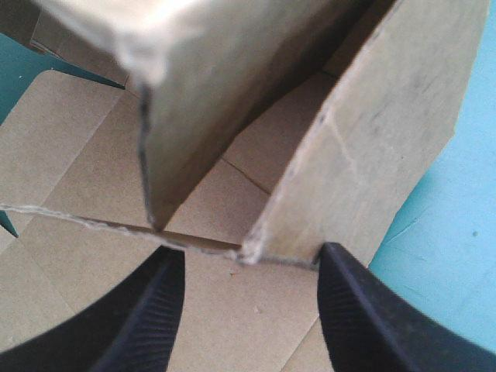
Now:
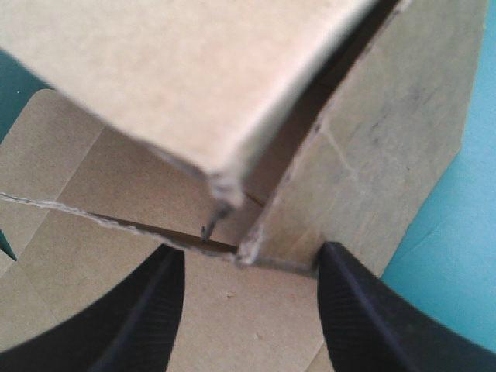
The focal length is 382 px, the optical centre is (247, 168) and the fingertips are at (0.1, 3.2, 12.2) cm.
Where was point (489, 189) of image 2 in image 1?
[464, 186]
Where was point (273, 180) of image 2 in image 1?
[275, 172]
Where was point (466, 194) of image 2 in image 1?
[445, 190]
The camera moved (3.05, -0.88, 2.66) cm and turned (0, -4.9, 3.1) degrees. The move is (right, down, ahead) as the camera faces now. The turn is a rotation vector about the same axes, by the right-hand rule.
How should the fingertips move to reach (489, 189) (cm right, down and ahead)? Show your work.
In image 1: (464, 186)
Lens distortion: small
Without the rotation = (464, 186) rotated by (0, 4.9, -3.1) degrees = (510, 174)
Disparity in x = 510 − 489 = 21 px
Pixels from centre = 510 − 247 = 263 px
Depth = (focal length × move right − pixels from centre × move ahead) ÷ disparity = (382 × 3.05 − 263 × 2.66) ÷ 21 = (1165.1 − 699.58) ÷ 21 = 465.52 ÷ 21 = 22.2 cm
Right of the camera ≈ 13.9 cm
Down from the camera ≈ 1.2 cm
Offset = (right, down, depth) − fingertips = (13.9, 1.2, 22.2) − (0.1, 3.2, 12.2) = (13.8, -2.0, 10.0) cm
Between the fingers? no
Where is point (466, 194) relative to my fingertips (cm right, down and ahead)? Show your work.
In image 1: (445, 190)
Lens distortion: small
Without the rotation = (445, 190) rotated by (0, 4.9, -3.1) degrees = (489, 179)
Disparity in x = 489 − 466 = 23 px
Pixels from centre = 489 − 247 = 242 px
Depth = (focal length × move right − pixels from centre × move ahead) ÷ disparity = (382 × 3.05 − 242 × 2.66) ÷ 23 = (1165.1 − 643.72) ÷ 23 = 521.38 ÷ 23 = 22.7 cm
Right of the camera = (x − centre x) × depth ÷ focal length = (466 − 247) × 22.7 ÷ 382 = 13.0 cm
Down from the camera = (y − centre y) × depth ÷ focal length = (194 − 168) × 22.7 ÷ 382 = 1.5 cm
Offset = (right, down, depth) − fingertips = (13.0, 1.5, 22.7) − (0.1, 3.2, 12.2) = (12.9, -1.7, 10.5) cm
Between the fingers? no
